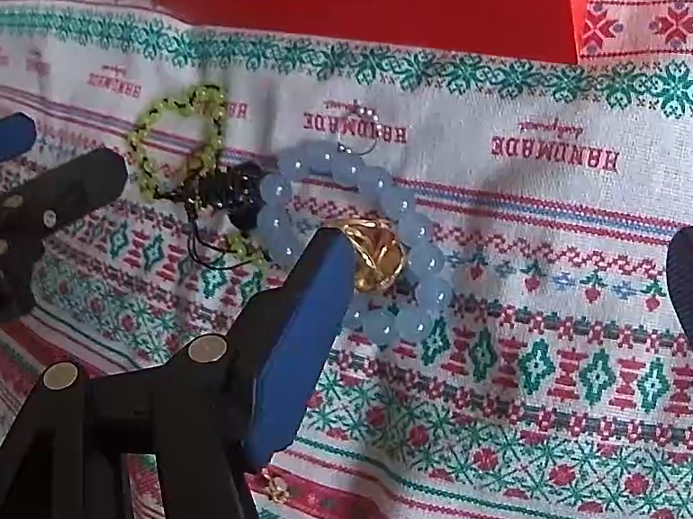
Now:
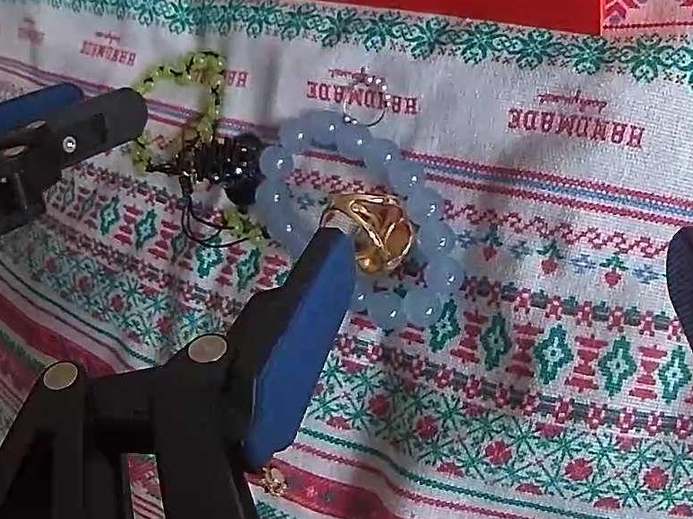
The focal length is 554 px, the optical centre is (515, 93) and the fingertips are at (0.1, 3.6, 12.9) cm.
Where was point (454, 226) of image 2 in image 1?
[443, 247]
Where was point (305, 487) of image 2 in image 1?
[306, 495]
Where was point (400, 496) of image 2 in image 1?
[395, 501]
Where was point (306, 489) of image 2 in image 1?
[307, 497]
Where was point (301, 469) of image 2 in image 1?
[302, 477]
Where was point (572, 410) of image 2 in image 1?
[555, 419]
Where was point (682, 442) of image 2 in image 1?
[661, 449]
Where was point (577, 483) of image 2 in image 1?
[561, 488]
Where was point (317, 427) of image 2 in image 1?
[317, 438]
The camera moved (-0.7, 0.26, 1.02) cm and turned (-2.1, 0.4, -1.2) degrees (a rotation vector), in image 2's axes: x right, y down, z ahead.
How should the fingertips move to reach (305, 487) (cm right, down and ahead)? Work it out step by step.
Same point in image 1: (306, 495)
Lens distortion: too large to triangulate
Depth by eye ~ 13.5 cm
Right of the camera ~ -6.8 cm
Down from the camera ~ 12.7 cm
From the fingertips = (right, down, depth) - fingertips = (-6.8, 12.7, 13.5) - (0.1, 3.6, 12.9) = (-6.9, 9.1, 0.6) cm
Between the fingers? no
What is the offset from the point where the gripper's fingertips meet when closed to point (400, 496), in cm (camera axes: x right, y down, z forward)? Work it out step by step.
Same point in image 1: (395, 501)
Lens distortion: too large to triangulate
Depth by eye ~ 12.6 cm
Right of the camera ~ -3.3 cm
Down from the camera ~ 11.6 cm
From the fingertips = (right, down, depth) - fingertips = (-3.3, 11.6, 12.6) - (0.1, 3.6, 12.9) = (-3.4, 8.0, -0.3) cm
Between the fingers? no
